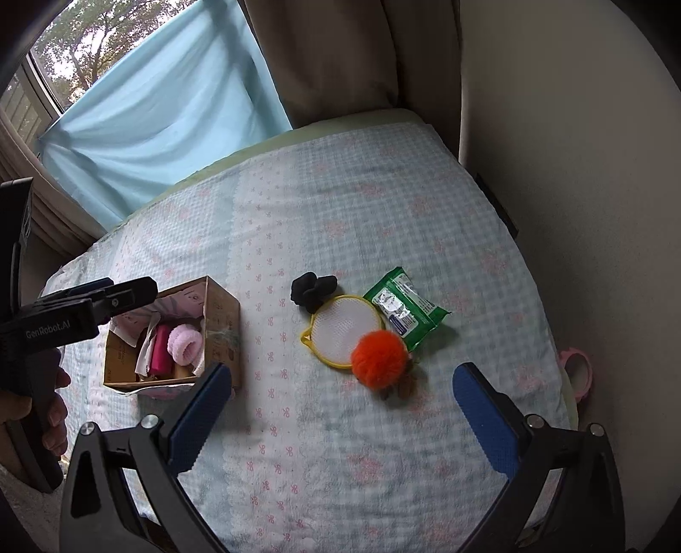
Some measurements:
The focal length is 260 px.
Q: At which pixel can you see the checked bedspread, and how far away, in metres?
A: 341,213, 0.491 m
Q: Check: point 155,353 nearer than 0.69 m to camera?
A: Yes.
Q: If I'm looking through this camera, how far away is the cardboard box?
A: 0.394 m.
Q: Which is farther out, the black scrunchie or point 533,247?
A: Point 533,247.
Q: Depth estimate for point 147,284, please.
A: 0.138 m.
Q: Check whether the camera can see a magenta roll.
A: Yes.
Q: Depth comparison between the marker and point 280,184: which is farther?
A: Not in this picture.
